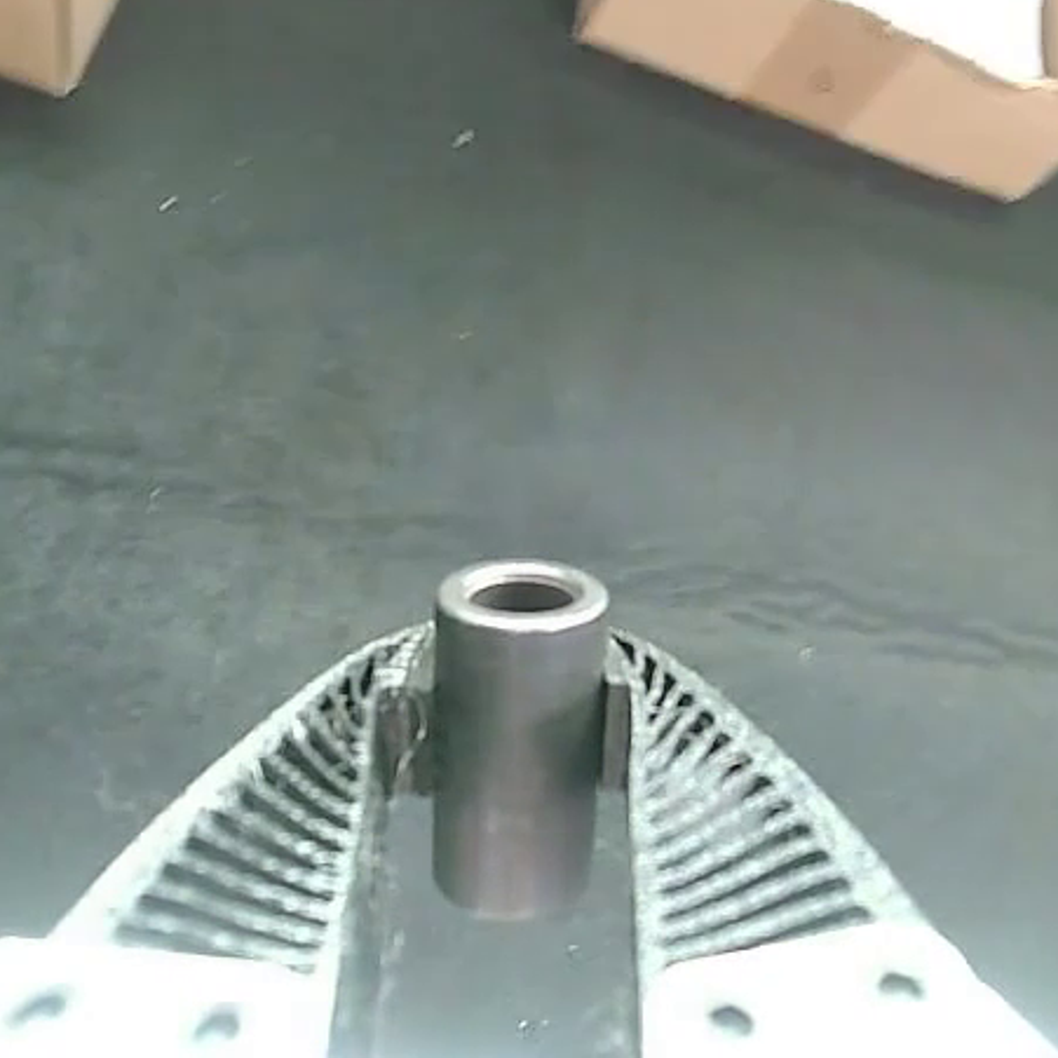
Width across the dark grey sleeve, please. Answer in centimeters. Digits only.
2.0
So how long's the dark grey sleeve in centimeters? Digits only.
4.2
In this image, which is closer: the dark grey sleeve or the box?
dark grey sleeve
